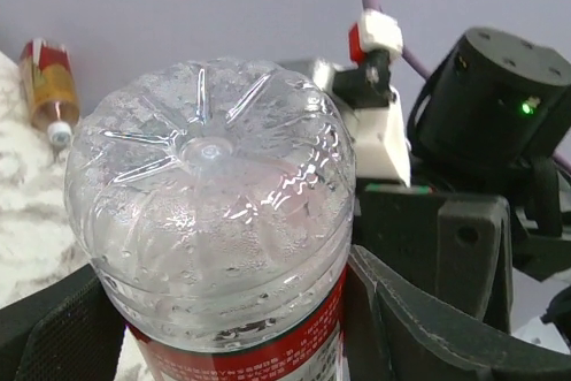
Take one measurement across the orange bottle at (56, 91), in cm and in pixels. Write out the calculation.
Physical size ≈ 6.8 cm
Edges: (26, 98), (74, 87)
Apparent size = √((74 − 26)² + (98 − 87)²) = 49 px
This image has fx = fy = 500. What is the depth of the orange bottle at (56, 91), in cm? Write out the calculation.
Distance = focal length × physical size / apparent size = 500 × 6.8 / 49 = 69.4 cm
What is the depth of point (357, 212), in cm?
22.0
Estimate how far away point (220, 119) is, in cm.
10.7
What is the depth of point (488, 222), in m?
0.176
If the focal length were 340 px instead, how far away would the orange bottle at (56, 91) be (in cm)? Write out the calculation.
Distance = focal length × physical size / apparent size = 340 × 6.8 / 49 = 47.2 cm
